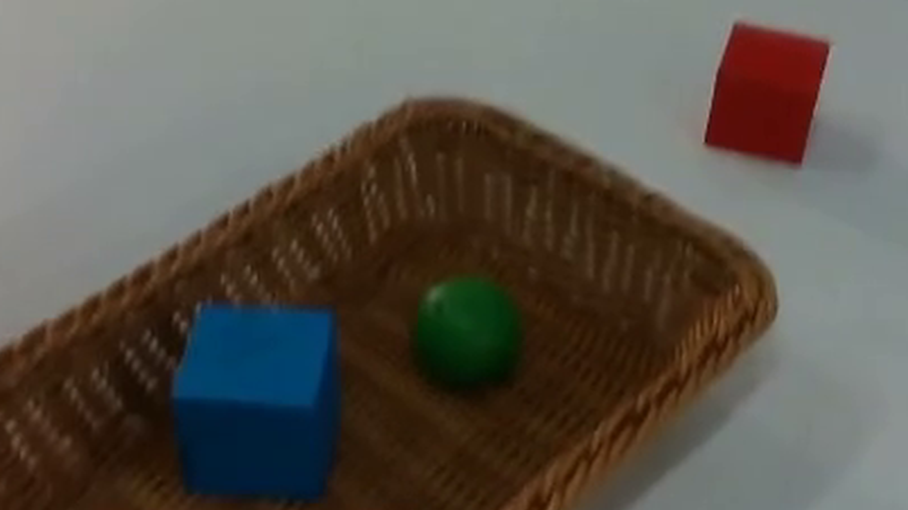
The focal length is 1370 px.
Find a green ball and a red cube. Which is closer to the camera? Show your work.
Green ball: pixel (468, 326), depth ≈ 52.5 cm
Red cube: pixel (769, 77), depth ≈ 66.4 cm
Comparison: 52.5 < 66.4
Answer: green ball
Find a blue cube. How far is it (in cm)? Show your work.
Position in the image: (256, 382)
Opposite edges: (251, 495), (261, 308)
Span in pixels = √((261 − 251)² + (495 − 308)²) = 187 px
Real span ≈ 6.8 cm
Depth = focal length × real span / span in pixels = 1370 × 6.8 / 187 = 49.8 cm
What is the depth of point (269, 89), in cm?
71.6
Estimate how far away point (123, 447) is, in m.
0.517
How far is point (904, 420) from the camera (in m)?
0.564
